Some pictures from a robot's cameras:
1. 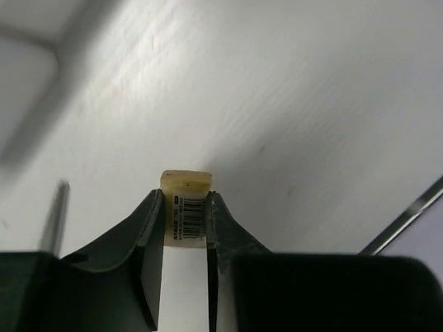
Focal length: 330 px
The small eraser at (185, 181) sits 5 in from the camera.
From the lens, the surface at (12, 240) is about 9 in away.
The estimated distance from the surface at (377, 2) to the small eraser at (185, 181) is 7 in.
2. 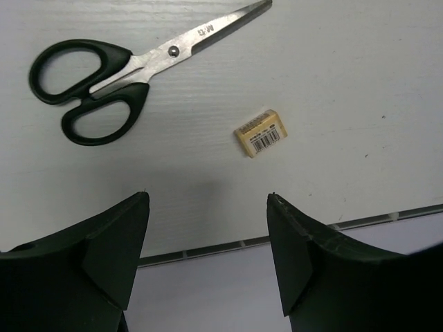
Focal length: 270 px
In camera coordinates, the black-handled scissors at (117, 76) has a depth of 7 in.
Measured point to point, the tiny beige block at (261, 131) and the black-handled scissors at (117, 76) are 4 in apart.
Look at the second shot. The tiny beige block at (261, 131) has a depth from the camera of 8 in.
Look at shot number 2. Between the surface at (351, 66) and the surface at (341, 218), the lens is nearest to the surface at (351, 66).
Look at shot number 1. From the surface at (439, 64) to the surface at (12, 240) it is 12 in.
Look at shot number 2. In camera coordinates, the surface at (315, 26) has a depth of 7 in.
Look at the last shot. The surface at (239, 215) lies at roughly 9 in from the camera.
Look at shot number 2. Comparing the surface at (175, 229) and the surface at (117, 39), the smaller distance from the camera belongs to the surface at (117, 39).
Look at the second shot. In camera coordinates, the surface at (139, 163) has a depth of 8 in.
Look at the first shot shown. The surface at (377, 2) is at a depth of 8 in.
